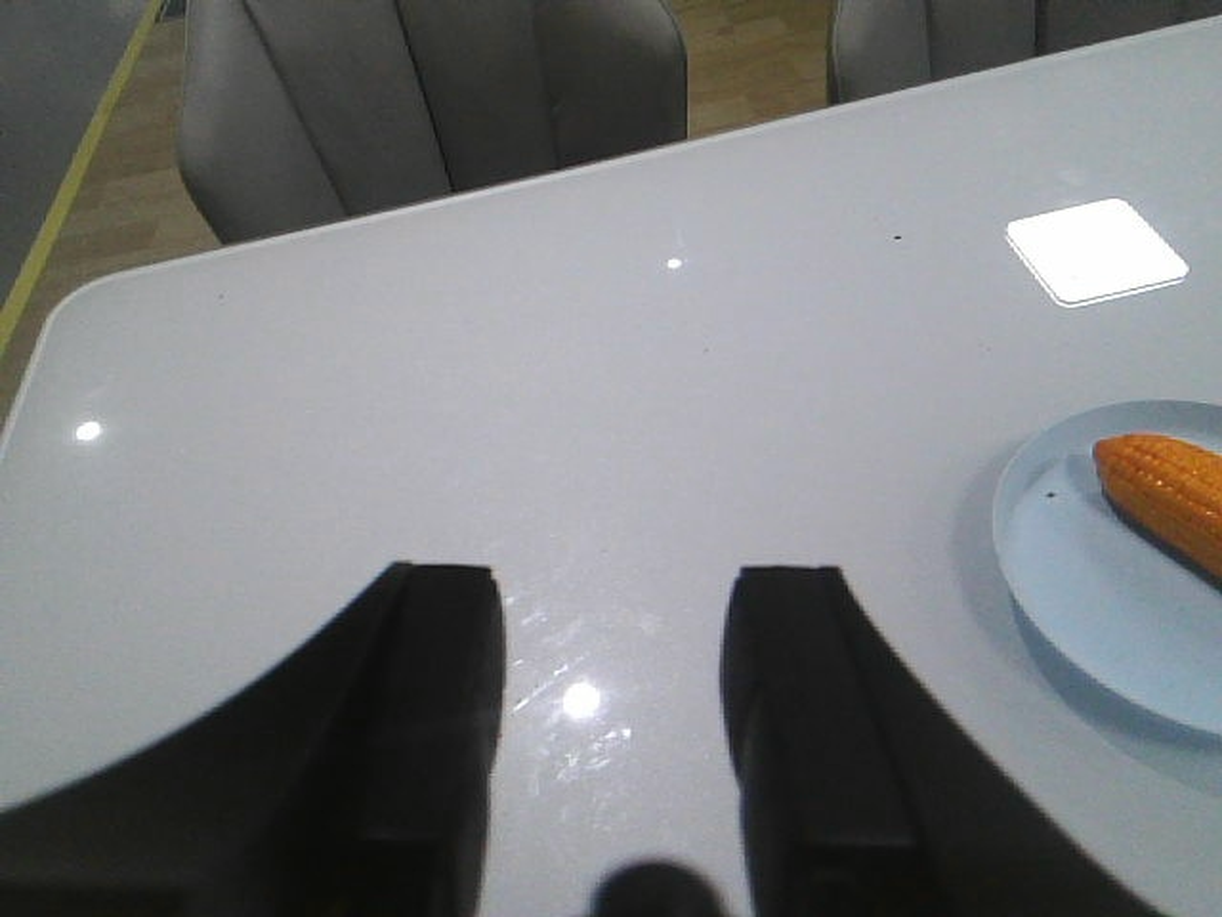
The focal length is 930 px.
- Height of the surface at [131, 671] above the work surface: 0.000 m
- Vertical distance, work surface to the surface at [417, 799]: 0.333 m
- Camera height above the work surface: 0.409 m
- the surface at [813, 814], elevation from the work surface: 0.332 m
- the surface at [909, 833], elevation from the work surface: 0.332 m
